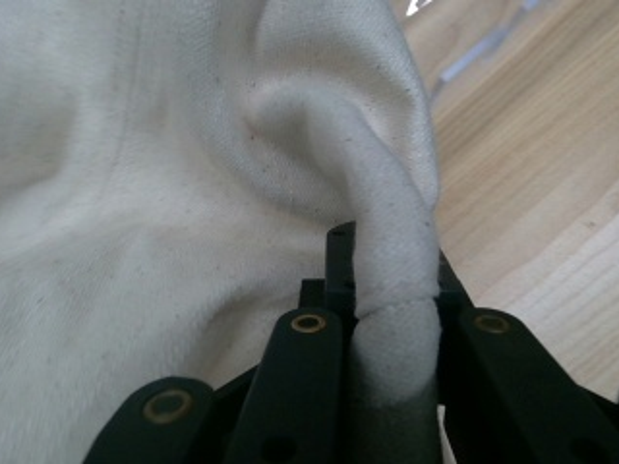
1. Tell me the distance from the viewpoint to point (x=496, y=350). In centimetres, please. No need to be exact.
6 centimetres
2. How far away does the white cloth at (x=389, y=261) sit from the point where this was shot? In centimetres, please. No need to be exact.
8 centimetres
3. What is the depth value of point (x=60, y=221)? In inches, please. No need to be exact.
7 inches
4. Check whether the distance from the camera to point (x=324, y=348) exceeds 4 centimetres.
yes
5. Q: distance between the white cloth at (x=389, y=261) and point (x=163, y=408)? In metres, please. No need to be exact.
0.04 metres
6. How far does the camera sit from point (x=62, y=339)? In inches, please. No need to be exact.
5 inches
